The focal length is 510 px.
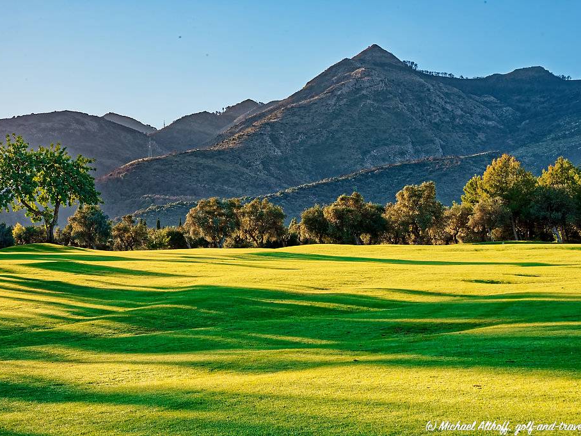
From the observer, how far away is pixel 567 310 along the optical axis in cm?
1701

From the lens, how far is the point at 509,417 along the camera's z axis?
737 centimetres

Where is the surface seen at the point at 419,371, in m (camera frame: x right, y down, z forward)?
(2.54, 3.03, 10.16)

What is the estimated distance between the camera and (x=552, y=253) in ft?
136

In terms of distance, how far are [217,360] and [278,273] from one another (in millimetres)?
15977

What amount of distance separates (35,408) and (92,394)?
1094 millimetres

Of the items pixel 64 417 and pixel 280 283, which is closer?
pixel 64 417

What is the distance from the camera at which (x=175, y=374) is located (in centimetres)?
1149

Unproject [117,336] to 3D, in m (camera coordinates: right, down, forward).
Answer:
(-5.54, 3.79, 16.27)

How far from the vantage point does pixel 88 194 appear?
62826mm

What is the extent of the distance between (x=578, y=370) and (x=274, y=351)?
7.00m

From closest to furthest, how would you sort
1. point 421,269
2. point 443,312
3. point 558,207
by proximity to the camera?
point 443,312 → point 421,269 → point 558,207

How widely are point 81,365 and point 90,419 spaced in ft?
15.9

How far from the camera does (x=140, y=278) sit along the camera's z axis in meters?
28.1

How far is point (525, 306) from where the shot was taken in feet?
60.5

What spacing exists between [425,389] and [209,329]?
31.0ft

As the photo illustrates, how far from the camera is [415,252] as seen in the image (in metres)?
48.4

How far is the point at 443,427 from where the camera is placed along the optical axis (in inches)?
281

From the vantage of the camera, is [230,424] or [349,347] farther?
[349,347]

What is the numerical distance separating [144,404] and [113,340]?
286 inches

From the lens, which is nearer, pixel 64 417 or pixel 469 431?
pixel 469 431

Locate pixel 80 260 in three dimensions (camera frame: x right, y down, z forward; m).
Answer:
(-15.16, 3.05, 36.60)

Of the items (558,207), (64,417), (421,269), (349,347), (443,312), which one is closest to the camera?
(64,417)
